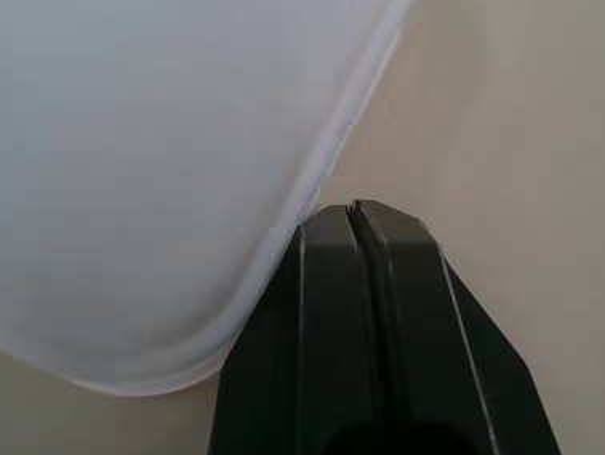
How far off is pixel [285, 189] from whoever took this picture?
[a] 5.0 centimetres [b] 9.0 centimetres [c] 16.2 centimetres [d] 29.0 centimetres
b

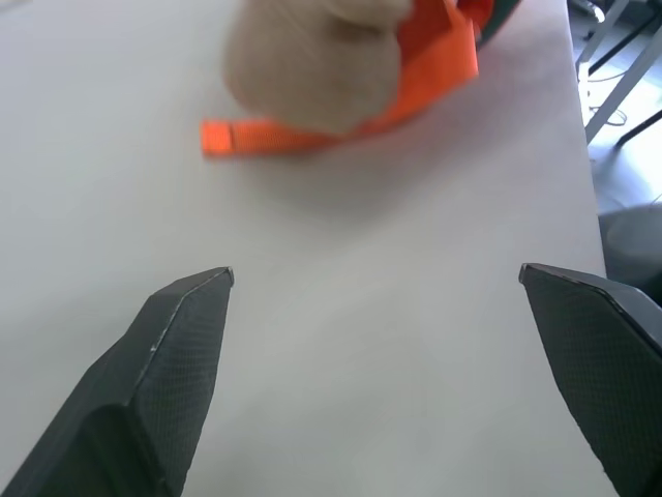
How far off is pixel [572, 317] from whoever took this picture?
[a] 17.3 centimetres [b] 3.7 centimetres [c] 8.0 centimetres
c

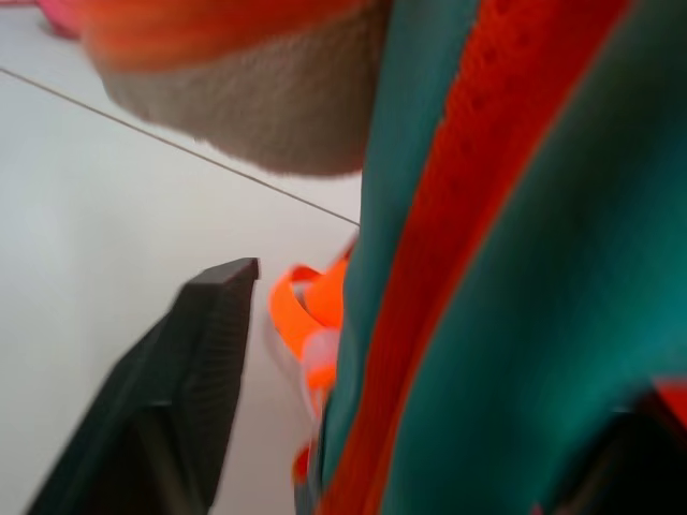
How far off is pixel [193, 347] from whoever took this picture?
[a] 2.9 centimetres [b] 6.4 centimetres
b

